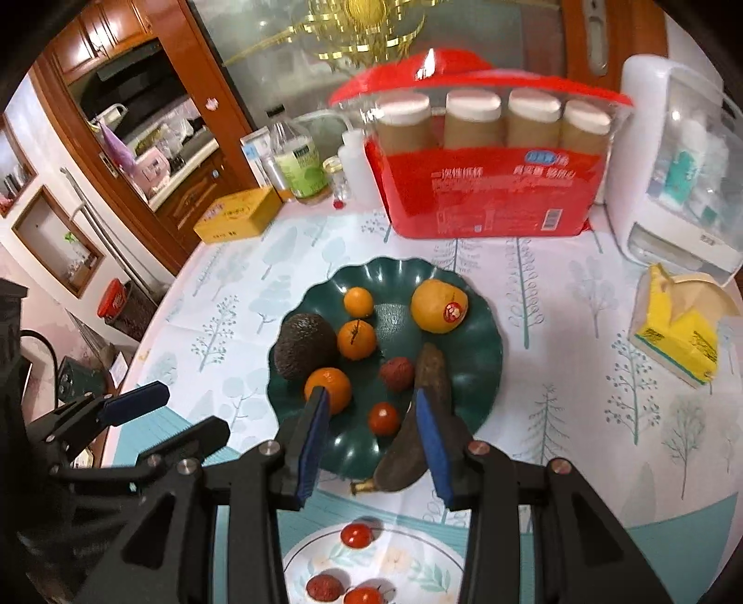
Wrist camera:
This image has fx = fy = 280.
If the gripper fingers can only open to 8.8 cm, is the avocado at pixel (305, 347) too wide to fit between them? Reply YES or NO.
NO.
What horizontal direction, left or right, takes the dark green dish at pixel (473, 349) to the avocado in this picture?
left
